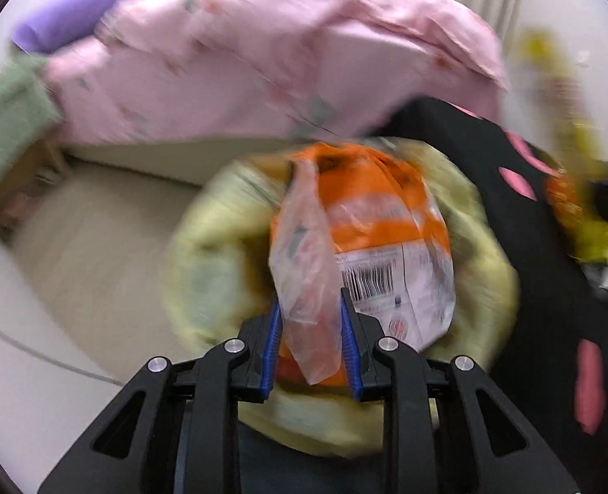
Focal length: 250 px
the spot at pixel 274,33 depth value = 30.6 cm
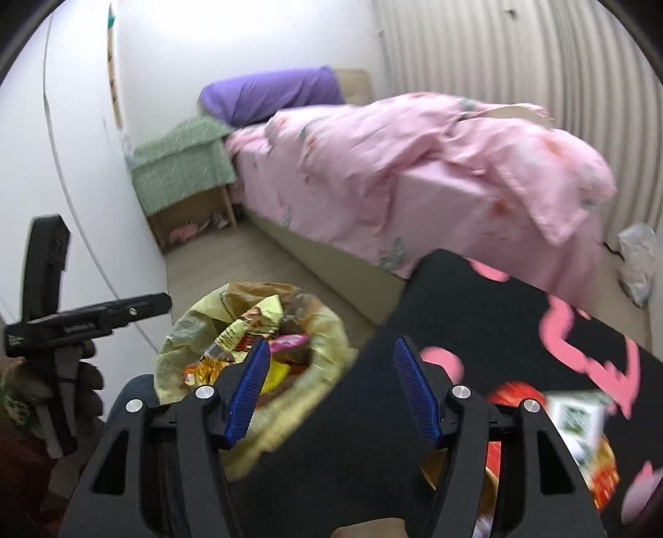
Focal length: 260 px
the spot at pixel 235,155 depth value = 132.9 cm
